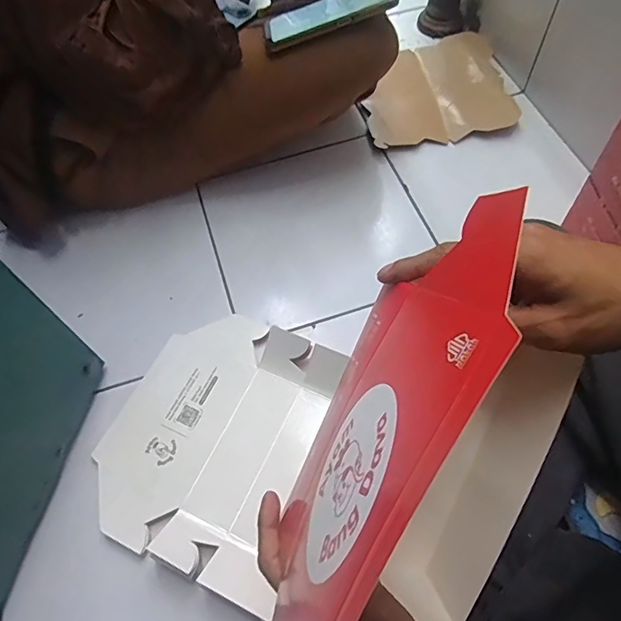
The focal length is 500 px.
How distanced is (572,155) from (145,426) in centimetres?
73.3

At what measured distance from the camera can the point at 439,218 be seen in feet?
2.382

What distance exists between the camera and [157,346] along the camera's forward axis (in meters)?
0.644

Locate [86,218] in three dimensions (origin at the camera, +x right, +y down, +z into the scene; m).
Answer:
(-0.335, -0.139, 0.745)

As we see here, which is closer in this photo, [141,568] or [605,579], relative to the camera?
[605,579]

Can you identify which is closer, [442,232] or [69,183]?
[69,183]

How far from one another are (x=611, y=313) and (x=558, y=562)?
25.1cm

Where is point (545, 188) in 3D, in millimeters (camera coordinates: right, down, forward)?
(364, -189, 760)

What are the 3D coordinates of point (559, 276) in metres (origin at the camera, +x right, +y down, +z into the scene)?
(0.124, -0.017, 0.245)

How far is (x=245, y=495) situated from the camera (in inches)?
21.60

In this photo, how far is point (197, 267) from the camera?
2.297 ft

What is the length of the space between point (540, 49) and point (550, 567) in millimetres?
803

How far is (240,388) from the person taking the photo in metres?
0.600

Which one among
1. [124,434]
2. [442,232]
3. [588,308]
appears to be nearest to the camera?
[588,308]

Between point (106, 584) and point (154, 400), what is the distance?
7.48 inches

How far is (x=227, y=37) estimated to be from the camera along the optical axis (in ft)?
1.912

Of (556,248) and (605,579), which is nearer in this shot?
(556,248)

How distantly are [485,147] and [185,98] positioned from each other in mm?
460

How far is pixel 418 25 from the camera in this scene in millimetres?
949

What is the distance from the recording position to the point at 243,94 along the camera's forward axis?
0.646 metres

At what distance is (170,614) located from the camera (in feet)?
1.651

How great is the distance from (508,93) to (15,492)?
912 mm

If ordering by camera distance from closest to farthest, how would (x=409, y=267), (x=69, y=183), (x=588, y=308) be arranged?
(x=588, y=308), (x=409, y=267), (x=69, y=183)
